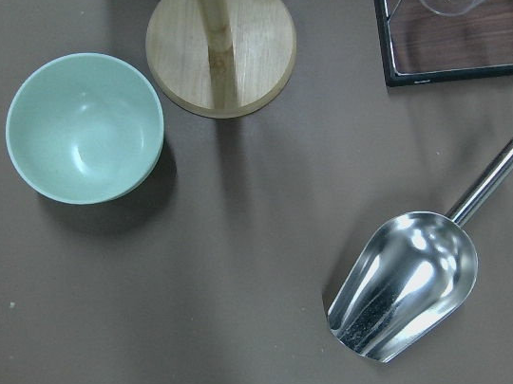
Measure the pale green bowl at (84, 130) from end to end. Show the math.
Real size: about 13.4 cm
Edge pixels: (6, 128), (163, 128)
Size in the image = 163 - 6 = 157 px
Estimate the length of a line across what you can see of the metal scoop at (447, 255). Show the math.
Real size: about 8.3 cm
Edge pixels: (406, 214), (474, 282)
Size in the image = sqrt((474 - 406)^2 + (282 - 214)^2) = 96 px
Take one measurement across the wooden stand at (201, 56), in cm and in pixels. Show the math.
Real size: about 14.5 cm
Edge pixels: (147, 56), (294, 56)
Size in the image = 294 - 147 = 147 px
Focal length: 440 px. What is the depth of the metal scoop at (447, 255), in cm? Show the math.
Distance from the camera = focal length * real size / size in the image = 440 * 8.3 / 96 = 38.0 cm
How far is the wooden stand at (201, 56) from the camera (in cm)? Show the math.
Distance from the camera = focal length * real size / size in the image = 440 * 14.5 / 147 = 43.4 cm
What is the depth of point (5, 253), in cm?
41.9
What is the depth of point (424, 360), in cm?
41.6
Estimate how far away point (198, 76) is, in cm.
43.1
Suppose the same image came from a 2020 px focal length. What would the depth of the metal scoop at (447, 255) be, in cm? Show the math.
Distance from the camera = focal length * real size / size in the image = 2020 * 8.3 / 96 = 174.6 cm
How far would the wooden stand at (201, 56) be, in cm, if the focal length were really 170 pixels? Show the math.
Distance from the camera = focal length * real size / size in the image = 170 * 14.5 / 147 = 16.8 cm
